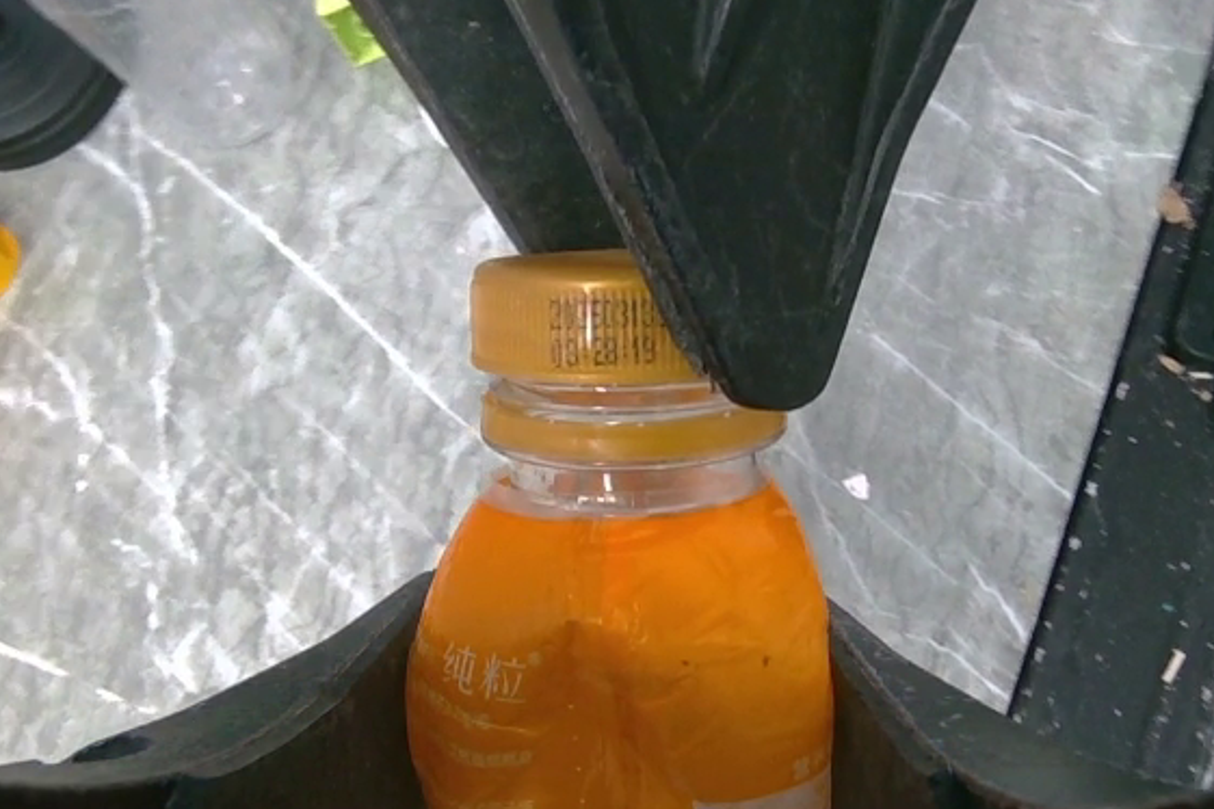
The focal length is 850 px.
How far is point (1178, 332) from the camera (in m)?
0.299
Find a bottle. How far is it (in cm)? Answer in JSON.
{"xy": [619, 712], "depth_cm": 9.7}
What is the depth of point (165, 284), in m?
0.350
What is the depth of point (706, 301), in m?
0.086
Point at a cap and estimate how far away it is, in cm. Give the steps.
Pixel: (559, 316)
Endpoints: (586, 252), (586, 383)
Size in pixels = 383 - 252 = 131 px
Real size: about 1.5 cm
Depth = focal length * real size / size in pixels = 850 * 1.5 / 131 = 9.7 cm
